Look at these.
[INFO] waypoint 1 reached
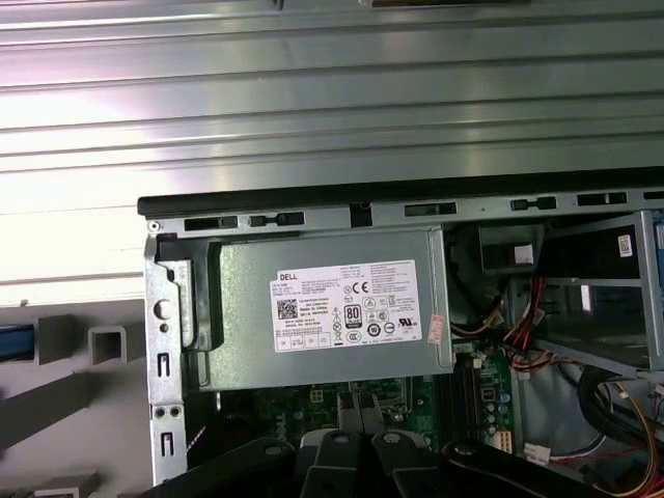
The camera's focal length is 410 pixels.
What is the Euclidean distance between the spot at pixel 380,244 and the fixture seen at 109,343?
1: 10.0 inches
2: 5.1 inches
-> 1: 10.0 inches
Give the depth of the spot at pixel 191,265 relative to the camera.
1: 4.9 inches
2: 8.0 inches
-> 2: 8.0 inches
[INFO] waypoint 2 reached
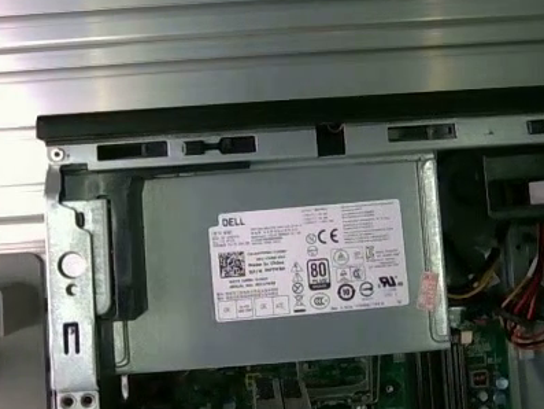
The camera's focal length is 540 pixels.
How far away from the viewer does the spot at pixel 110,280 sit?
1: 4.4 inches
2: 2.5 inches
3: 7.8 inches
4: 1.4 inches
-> 3: 7.8 inches
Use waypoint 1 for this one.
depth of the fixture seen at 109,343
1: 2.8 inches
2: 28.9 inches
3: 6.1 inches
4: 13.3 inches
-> 4: 13.3 inches
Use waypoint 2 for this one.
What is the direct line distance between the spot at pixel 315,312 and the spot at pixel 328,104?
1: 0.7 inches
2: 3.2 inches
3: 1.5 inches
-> 2: 3.2 inches
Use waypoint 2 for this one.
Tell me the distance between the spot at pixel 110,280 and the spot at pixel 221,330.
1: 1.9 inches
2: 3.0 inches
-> 1: 1.9 inches
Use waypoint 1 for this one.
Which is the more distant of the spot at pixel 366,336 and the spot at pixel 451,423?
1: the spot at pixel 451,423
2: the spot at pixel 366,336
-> 1: the spot at pixel 451,423
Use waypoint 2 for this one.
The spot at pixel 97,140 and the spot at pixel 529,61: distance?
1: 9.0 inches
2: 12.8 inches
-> 2: 12.8 inches
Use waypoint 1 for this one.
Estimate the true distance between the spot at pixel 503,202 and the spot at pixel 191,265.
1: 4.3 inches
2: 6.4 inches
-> 2: 6.4 inches
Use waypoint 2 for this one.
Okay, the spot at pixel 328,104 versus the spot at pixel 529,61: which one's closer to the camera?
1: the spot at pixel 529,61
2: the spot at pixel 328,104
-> 2: the spot at pixel 328,104
